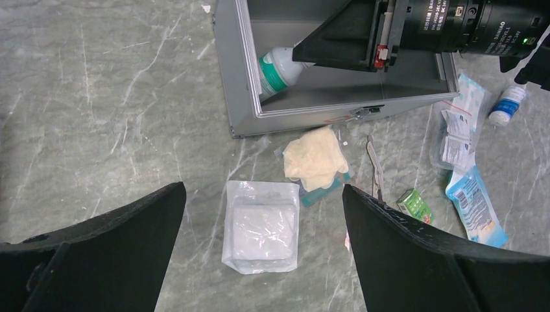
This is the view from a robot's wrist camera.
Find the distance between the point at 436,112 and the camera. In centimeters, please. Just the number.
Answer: 47.0
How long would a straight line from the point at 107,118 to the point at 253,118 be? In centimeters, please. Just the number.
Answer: 17.4
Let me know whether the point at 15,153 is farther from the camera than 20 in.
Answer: no
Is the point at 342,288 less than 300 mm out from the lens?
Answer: no
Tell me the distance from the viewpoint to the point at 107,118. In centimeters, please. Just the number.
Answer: 30.8
